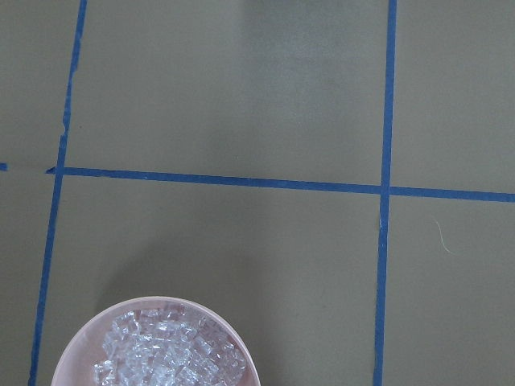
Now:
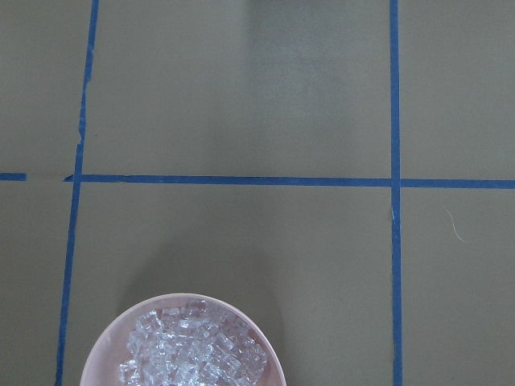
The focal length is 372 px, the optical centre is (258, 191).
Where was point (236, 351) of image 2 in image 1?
[215, 356]
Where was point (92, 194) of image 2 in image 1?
[75, 187]
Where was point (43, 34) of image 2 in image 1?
[30, 19]
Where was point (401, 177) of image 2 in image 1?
[391, 185]
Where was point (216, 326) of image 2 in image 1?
[195, 330]
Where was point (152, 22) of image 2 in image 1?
[143, 12]
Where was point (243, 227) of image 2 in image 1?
[228, 228]
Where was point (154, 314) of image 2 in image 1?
[132, 315]
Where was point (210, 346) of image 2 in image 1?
[187, 350]
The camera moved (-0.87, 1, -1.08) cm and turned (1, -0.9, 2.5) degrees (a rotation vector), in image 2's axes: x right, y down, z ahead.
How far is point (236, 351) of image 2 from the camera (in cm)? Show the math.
In image 1: (215, 356)
Lens distortion: small
With the camera's turn undone = (215, 356) rotated by (-1, 0.9, -2.5) degrees = (228, 365)
Disparity in y = 365 - 351 = 14 px
Pixels from centre = 365 - 191 = 174 px
Depth = (focal length * move down - pixels from centre * move ahead) / disparity = (372 * 1 - 174 * (-1.08)) / 14 = (372 - (-187.92)) / 14 = 559.92 / 14 = 40.0 cm
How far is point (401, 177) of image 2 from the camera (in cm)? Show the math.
In image 1: (391, 185)
Lens distortion: small
With the camera's turn undone = (391, 185) rotated by (-1, 0.9, -2.5) degrees = (397, 186)
Disparity in y = 186 - 177 = 9 px, too small to triangulate
Depth by eye ≈ 45.0 cm
